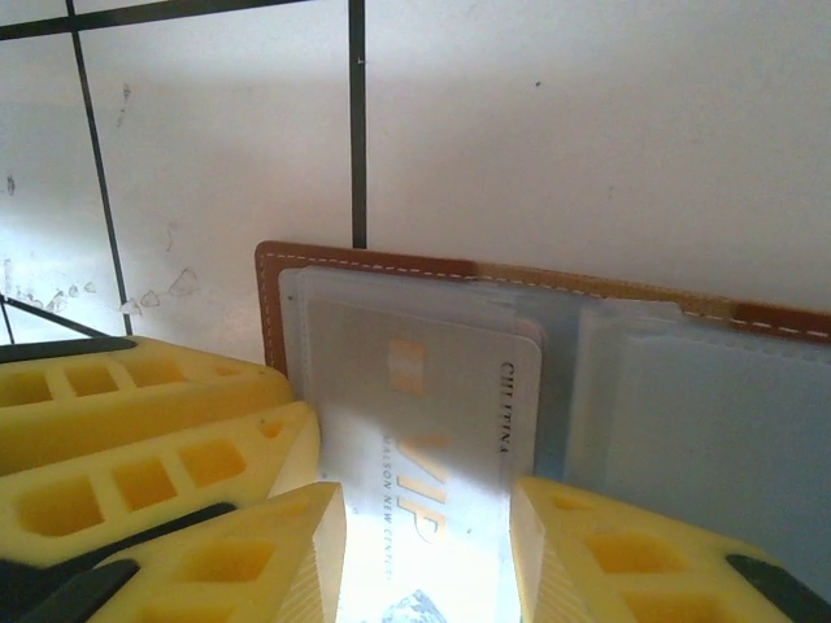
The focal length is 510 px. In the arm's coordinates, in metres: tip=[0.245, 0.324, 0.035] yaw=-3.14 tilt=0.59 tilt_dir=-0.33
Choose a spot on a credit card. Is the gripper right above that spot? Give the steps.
Credit card: pixel (429, 390)
Where the gripper would land: (449, 482)
Gap right in the image ~ -0.004 m
Gap up in the image ~ 0.019 m
Image right, in the arm's axes = (cos(yaw), sin(yaw)) = (cos(-3.14), sin(-3.14)) = (-1.000, -0.002)
Image up, in the arm's axes = (-sin(yaw), cos(yaw)) = (0.002, -1.000)
Move = gap right * image right + gap up * image up = -0.004 * (-1.000, -0.002) + 0.019 * (0.002, -1.000) = (0.004, -0.019) m
New position = tip + move = (0.245, 0.324) + (0.004, -0.019) = (0.249, 0.305) m
Length of the move = sqrt(0.004**2 + (-0.019)**2) = 0.019 m
Lined up (within 0.02 m)? 0.019 < 0.02, so yes
